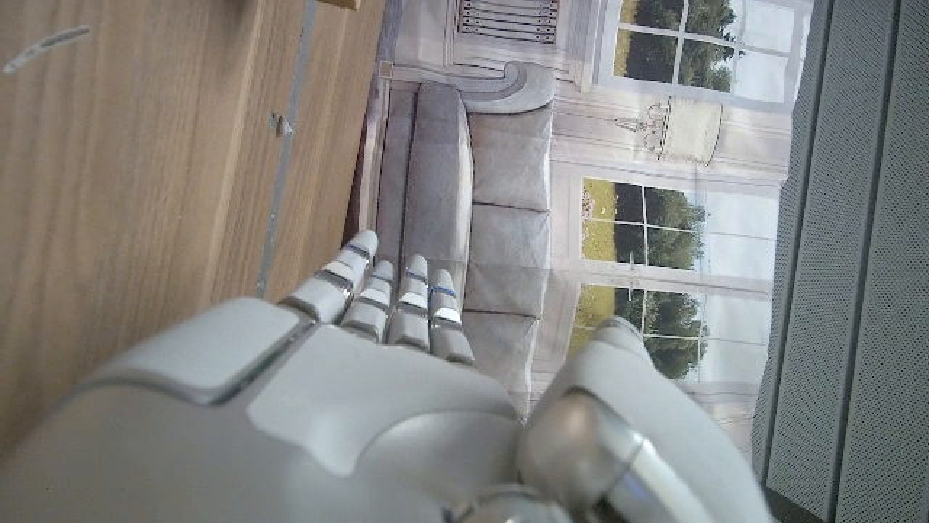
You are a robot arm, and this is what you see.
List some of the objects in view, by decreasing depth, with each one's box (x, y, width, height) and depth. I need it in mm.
1. gray perforated panel: [752, 1, 78, 480], 1273 mm
2. gray perforated panel: [766, 0, 128, 519], 1085 mm

